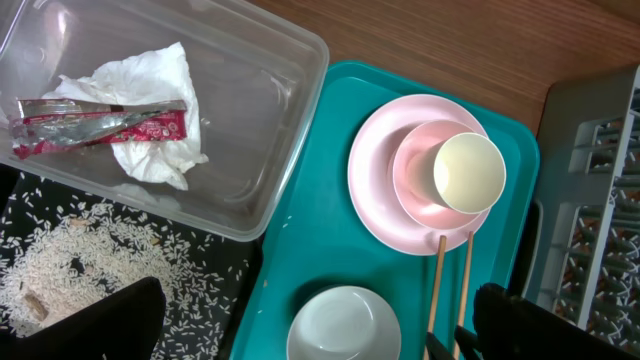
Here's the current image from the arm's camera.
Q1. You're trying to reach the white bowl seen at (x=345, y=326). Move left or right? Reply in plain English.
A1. Measured against the claw, the white bowl seen at (x=345, y=326) lies right.

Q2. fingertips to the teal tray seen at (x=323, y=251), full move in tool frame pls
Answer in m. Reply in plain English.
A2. The fingertips will meet the teal tray seen at (x=323, y=251) after a gripper-frame move of 0.002 m to the right, 0.166 m down and 0.231 m forward.

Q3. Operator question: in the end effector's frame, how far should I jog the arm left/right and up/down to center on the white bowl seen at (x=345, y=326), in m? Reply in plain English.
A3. The in-plane displacement from the gripper axis to the white bowl seen at (x=345, y=326) amounts to 0.028 m to the right and 0.243 m down.

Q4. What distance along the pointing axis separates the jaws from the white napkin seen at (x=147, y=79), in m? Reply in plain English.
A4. Moving straight along its axis, the tool tip reaches the level of the white napkin seen at (x=147, y=79) after 0.259 m.

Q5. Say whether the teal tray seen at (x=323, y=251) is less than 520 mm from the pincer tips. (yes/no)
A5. yes

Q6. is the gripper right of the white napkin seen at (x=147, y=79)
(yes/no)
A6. yes

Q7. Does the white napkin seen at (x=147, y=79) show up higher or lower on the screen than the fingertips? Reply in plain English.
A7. The white napkin seen at (x=147, y=79) is higher in the photo.

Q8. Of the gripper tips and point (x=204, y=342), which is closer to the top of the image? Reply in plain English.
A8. The gripper tips are nearer the top of the image than point (x=204, y=342).

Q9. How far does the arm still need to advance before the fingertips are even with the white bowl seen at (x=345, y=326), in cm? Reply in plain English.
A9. Counting only the direction the gripper points, the white bowl seen at (x=345, y=326) is ahead of the jaw tips by 19.1 cm.

